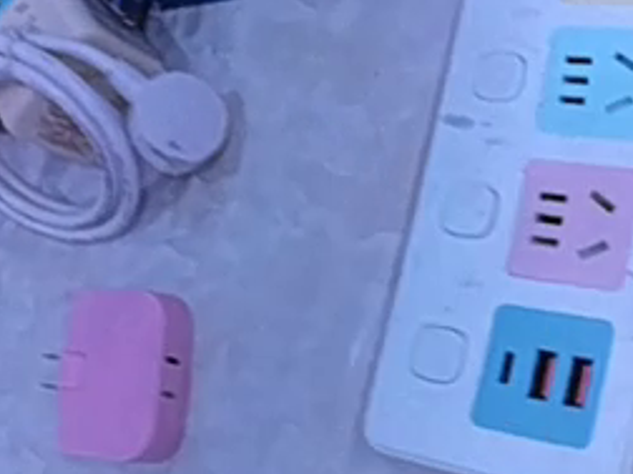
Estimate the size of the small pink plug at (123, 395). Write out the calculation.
True size ≈ 6.4 cm
Edge pixels: (123, 292), (123, 462)
Size in pixels = 462 - 292 = 170 px
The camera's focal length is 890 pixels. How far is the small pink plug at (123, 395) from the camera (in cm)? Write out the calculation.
Distance = focal length * true size / size in pixels = 890 * 6.4 / 170 = 33.5 cm
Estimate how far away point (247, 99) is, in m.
0.35
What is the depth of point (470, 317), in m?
0.24
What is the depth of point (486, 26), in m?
0.27
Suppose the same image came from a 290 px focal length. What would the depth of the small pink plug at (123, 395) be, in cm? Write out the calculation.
Distance = focal length * true size / size in pixels = 290 * 6.4 / 170 = 10.9 cm
